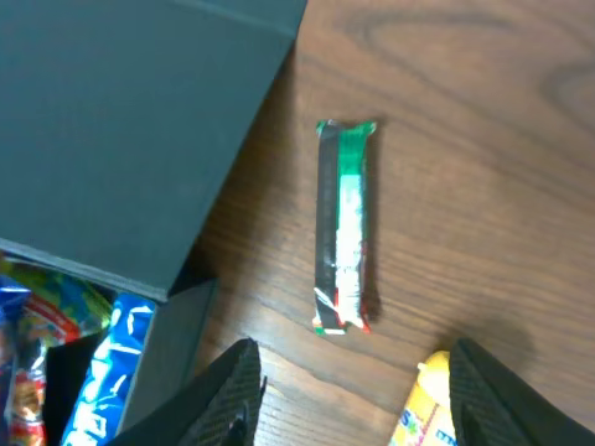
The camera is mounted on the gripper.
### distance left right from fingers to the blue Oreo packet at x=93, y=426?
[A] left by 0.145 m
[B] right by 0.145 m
A

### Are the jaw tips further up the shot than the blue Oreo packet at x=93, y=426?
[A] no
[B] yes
B

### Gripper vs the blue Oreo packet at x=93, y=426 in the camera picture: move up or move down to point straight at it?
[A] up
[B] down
B

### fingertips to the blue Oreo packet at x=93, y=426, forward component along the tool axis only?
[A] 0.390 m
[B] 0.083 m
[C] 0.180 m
B

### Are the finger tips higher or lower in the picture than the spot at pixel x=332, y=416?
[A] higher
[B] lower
A

